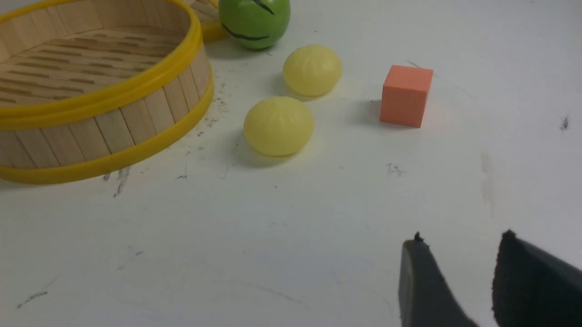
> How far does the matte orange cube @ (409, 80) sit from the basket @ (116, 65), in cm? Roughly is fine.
27
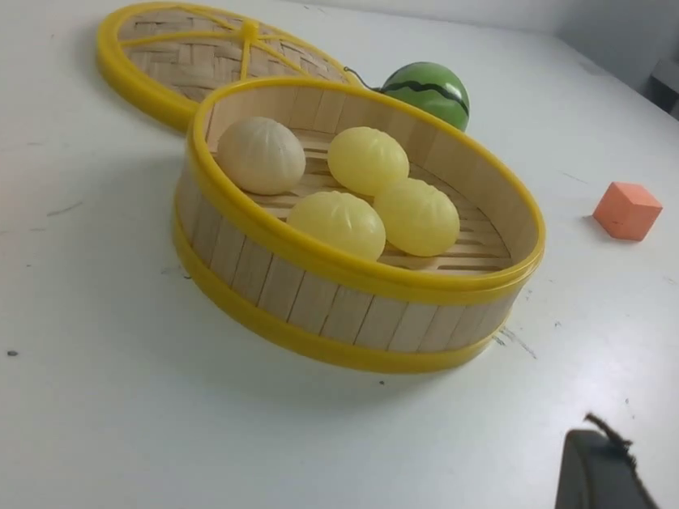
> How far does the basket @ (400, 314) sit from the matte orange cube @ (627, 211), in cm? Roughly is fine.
32
